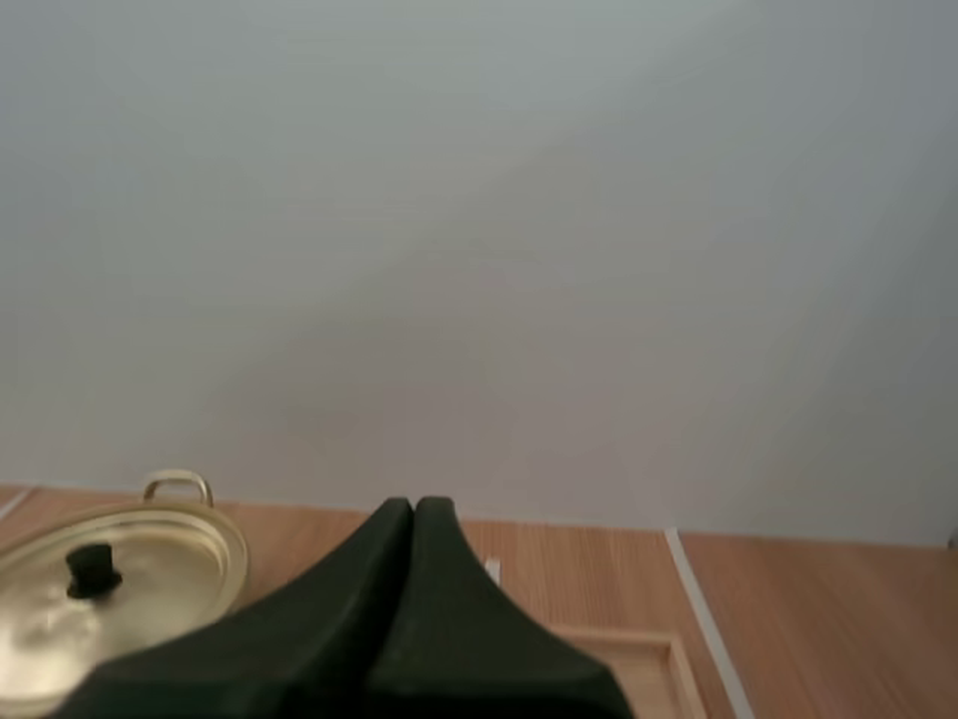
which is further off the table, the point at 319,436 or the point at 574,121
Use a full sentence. The one that's higher is the point at 574,121.
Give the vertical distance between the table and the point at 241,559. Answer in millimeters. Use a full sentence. Relative to the table, the height of the point at 241,559 is 77 mm.
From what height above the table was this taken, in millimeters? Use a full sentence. The lens's height over the table is 331 mm.
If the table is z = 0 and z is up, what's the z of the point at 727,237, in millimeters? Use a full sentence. Relative to the table, the height of the point at 727,237 is 272 mm.
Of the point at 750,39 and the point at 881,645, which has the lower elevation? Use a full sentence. The one that's lower is the point at 881,645.
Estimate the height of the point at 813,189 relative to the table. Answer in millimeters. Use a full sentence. Measured up from the table, the point at 813,189 is at 311 mm.
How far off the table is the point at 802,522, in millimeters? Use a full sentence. Measured up from the table, the point at 802,522 is at 17 mm.
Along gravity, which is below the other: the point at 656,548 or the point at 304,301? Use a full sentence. The one that's lower is the point at 656,548.
